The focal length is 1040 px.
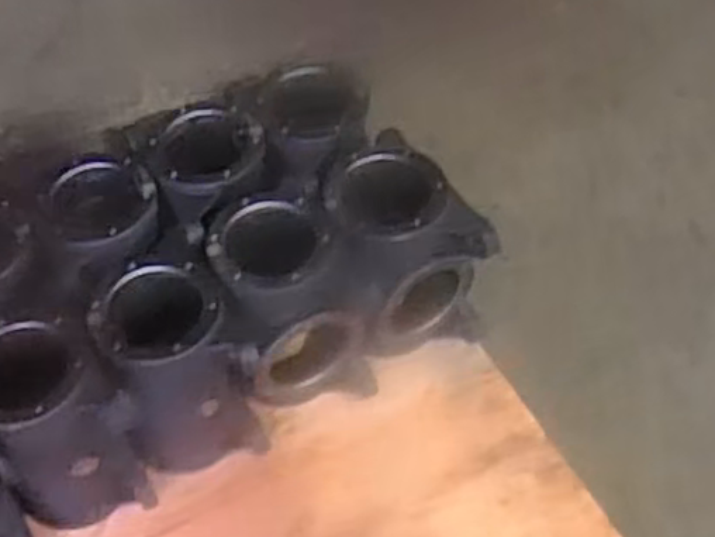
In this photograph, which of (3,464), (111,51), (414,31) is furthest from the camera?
(414,31)

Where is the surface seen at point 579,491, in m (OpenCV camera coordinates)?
(0.301, 0.303, 1.425)

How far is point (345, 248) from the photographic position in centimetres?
130.4

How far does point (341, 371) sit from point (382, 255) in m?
0.215

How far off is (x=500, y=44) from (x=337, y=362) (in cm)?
128.6

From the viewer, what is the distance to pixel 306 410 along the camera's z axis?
58.15 inches

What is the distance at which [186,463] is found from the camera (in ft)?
4.587

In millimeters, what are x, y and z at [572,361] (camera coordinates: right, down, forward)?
(371, 162, 1818)

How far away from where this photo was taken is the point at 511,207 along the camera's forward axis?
207.9 cm

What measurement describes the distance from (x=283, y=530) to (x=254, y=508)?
0.052 metres

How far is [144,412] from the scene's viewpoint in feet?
4.451

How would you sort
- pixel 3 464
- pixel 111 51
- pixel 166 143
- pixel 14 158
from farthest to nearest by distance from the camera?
pixel 111 51
pixel 14 158
pixel 166 143
pixel 3 464

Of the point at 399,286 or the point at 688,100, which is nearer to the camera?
the point at 399,286

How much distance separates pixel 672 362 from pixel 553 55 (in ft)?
2.982

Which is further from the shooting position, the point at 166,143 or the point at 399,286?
the point at 166,143

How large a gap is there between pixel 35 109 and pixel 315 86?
87.0 centimetres

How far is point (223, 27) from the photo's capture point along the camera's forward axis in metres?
2.391

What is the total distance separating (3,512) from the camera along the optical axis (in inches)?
51.87

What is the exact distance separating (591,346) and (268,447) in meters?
0.675

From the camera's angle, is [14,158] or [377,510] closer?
[377,510]

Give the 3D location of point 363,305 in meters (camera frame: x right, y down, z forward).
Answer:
(0.008, 0.046, 1.304)

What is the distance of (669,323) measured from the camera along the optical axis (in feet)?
6.083

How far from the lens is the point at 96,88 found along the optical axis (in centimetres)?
213.5
